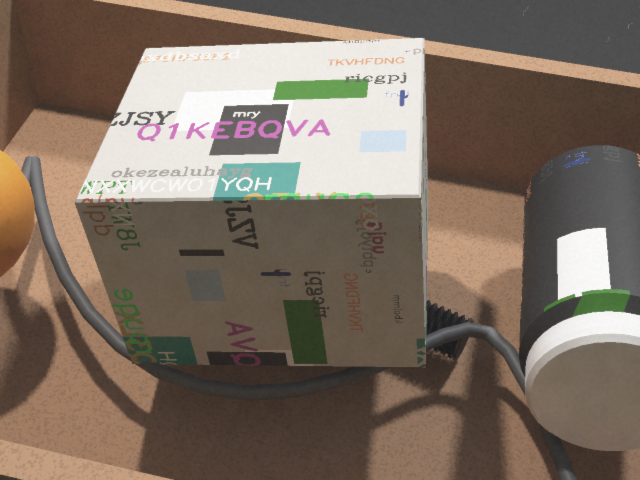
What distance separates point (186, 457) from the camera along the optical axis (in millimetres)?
357

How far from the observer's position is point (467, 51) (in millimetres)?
429

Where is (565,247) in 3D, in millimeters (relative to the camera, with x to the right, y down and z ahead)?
(93, 3, 342)

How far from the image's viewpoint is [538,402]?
0.323 metres

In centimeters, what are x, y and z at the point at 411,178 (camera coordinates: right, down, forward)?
(2.9, -2.0, 28.9)

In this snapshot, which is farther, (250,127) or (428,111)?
(428,111)

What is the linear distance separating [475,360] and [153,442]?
0.461 feet

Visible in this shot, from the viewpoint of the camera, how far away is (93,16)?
45.6 centimetres

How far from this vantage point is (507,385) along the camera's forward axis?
1.264 feet

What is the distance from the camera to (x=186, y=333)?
0.336 metres

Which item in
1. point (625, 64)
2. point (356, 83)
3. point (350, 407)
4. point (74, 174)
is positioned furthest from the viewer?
point (625, 64)

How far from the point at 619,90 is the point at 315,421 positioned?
20.5 cm

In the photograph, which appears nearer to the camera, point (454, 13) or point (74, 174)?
point (74, 174)

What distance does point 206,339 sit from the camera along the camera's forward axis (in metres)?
0.338

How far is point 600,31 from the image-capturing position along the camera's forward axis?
0.580 m

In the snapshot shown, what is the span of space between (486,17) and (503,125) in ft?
0.546

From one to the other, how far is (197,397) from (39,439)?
64mm

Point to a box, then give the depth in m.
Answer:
(267, 205), 0.291 m
